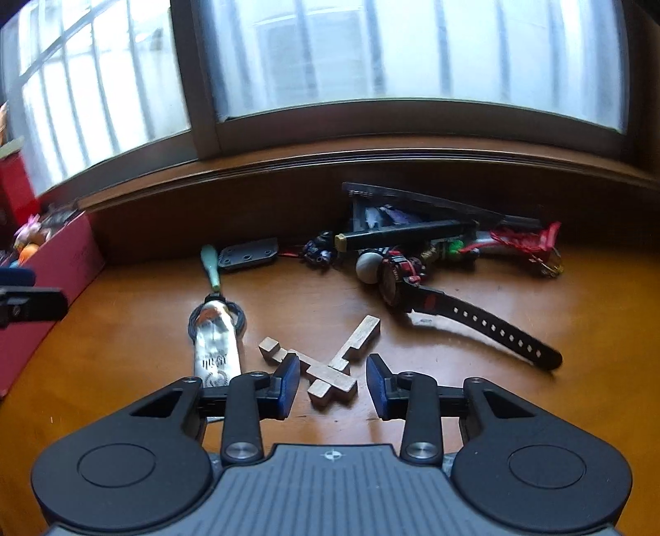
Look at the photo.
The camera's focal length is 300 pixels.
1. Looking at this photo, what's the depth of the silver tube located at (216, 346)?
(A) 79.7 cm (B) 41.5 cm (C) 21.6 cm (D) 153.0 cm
C
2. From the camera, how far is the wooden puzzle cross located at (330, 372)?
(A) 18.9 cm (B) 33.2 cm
A
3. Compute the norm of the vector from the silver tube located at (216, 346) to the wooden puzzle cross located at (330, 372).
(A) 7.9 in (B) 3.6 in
B
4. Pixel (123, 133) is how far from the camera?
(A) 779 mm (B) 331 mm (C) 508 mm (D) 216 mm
C
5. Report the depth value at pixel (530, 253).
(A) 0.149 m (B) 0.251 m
B
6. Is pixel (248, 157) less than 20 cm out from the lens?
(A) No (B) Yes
A
